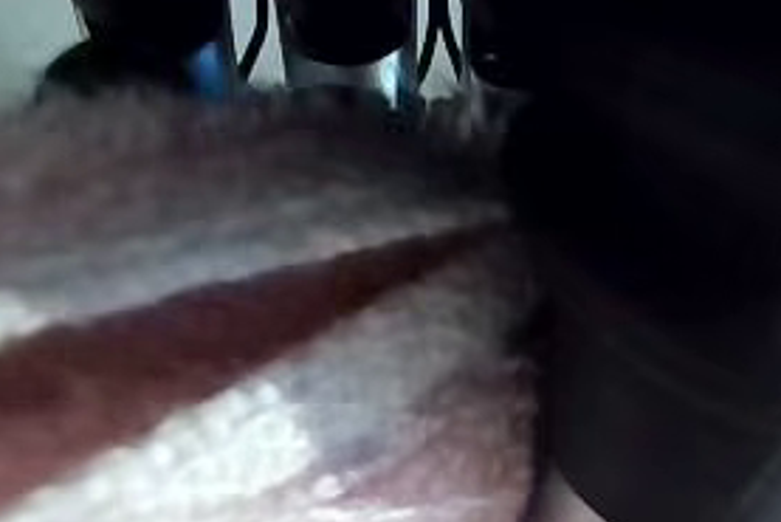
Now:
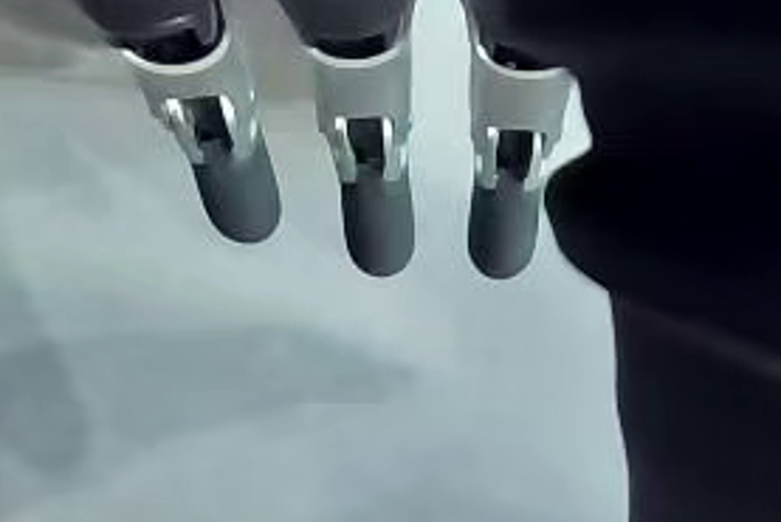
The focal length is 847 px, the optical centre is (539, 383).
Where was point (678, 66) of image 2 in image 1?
on the gripper
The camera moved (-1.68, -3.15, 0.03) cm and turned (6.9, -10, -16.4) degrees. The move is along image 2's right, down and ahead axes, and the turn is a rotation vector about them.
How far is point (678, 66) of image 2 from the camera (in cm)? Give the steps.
Match in image 1: it moves with the camera, so can't triangulate
Depth ≈ 5.4 cm
